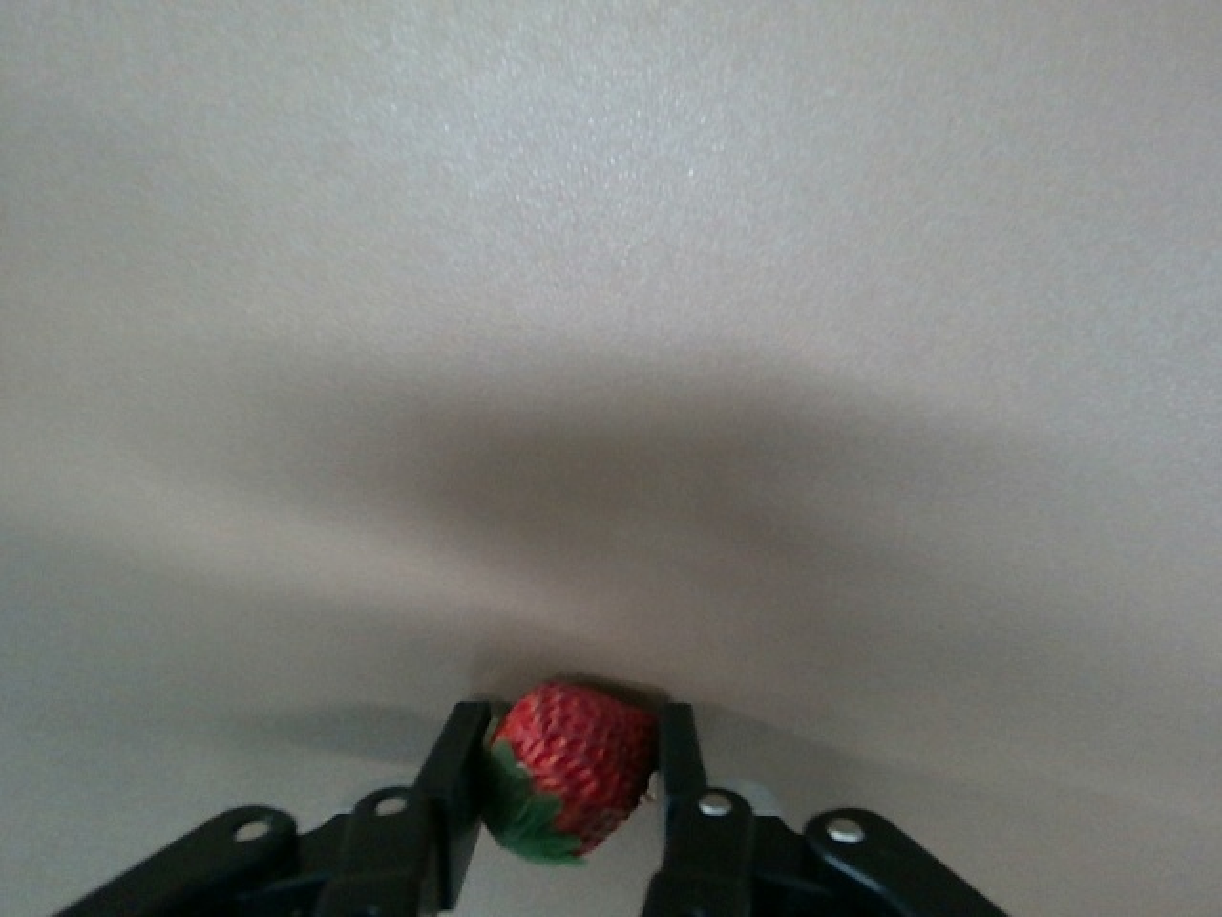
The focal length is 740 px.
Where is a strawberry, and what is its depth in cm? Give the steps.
Pixel: (569, 759)
Edge pixels: (528, 859), (599, 689)
Size in pixels = √((599 − 528)² + (859 − 689)²) = 184 px
Actual size ≈ 3.3 cm
Depth = focal length × actual size / size in pixels = 740 × 3.3 / 184 = 13.3 cm
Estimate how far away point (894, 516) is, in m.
0.144
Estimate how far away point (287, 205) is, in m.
0.133
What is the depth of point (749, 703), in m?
0.153
